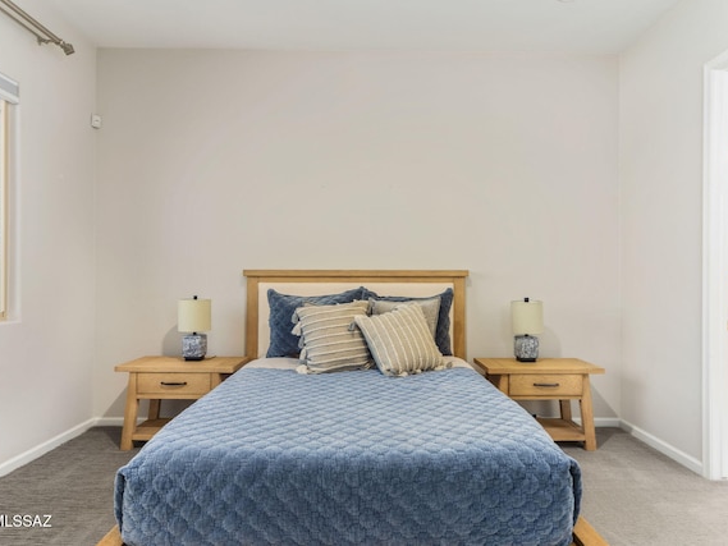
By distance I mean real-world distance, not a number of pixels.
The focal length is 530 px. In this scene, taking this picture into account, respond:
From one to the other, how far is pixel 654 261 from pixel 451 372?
1.63m

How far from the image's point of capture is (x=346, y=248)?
393 centimetres

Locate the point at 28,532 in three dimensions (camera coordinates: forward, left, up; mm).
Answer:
(2219, 1418, -1098)

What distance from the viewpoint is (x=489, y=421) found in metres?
2.08

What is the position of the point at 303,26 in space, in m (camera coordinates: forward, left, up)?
(3.53, 0.40, 1.64)

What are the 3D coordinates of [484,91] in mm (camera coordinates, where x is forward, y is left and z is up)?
(3980, -888, 1345)

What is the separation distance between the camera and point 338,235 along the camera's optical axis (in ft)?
12.9

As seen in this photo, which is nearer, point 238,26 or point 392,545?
point 392,545

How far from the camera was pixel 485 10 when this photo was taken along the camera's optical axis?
3327mm

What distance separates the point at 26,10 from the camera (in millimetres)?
3061

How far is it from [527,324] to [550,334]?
0.50 m

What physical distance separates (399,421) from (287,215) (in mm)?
2225

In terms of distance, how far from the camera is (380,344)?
302cm

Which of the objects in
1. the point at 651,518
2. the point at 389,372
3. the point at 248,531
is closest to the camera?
the point at 248,531

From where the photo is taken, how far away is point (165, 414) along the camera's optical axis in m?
3.85

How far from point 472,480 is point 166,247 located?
2965 millimetres

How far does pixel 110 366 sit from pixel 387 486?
116 inches

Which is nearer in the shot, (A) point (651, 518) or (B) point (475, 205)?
(A) point (651, 518)

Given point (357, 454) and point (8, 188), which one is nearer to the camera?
point (357, 454)

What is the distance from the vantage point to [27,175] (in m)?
3.14

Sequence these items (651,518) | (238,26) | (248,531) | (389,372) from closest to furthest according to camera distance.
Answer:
(248,531), (651,518), (389,372), (238,26)

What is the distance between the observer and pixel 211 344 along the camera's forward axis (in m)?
3.91

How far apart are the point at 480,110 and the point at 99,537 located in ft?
11.5
